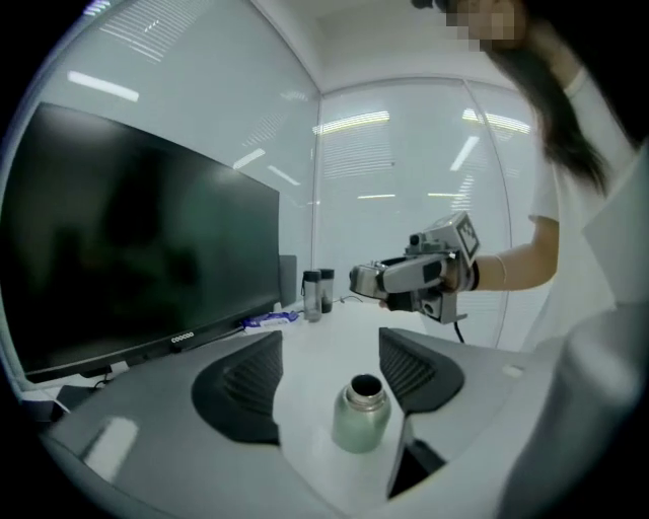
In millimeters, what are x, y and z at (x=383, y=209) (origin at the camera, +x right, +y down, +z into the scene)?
(323, -268, 800)

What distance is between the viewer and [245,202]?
0.345 m

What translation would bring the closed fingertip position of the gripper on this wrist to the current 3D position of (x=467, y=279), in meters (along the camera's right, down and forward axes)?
(0.175, -0.025, 0.044)

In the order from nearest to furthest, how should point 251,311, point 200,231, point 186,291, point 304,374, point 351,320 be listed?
point 186,291 < point 200,231 < point 304,374 < point 251,311 < point 351,320

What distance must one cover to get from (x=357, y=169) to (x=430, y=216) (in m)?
0.502

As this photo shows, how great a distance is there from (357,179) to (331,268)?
564mm

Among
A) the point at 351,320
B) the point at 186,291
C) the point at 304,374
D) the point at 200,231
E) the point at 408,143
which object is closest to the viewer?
the point at 186,291

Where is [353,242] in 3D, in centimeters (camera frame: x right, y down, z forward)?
(16.0, -8.5, 87.9)

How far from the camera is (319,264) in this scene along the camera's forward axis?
0.970m

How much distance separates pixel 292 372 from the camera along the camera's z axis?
0.287 metres

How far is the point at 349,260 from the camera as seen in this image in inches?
35.13

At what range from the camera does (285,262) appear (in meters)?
0.649

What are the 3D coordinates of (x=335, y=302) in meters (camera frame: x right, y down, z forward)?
(0.050, 0.249, 0.813)

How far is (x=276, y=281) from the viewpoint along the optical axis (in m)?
0.458

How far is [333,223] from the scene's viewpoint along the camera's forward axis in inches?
36.37

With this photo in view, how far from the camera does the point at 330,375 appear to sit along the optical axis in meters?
0.285

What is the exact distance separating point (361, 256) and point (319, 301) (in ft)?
1.340

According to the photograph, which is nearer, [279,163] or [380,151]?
[279,163]

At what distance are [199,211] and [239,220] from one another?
10.1 cm

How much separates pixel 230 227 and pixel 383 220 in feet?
2.436

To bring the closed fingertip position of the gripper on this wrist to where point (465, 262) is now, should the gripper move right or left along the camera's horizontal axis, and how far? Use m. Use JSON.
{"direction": "right", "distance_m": 0.167}

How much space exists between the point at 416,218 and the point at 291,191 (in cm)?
67.6

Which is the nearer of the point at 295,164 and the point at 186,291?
the point at 186,291

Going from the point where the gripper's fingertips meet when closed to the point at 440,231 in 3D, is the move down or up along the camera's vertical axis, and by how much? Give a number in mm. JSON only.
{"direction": "up", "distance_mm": 89}

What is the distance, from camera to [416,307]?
0.215 meters

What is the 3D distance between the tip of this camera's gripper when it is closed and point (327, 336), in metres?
0.405

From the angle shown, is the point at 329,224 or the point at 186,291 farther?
the point at 329,224
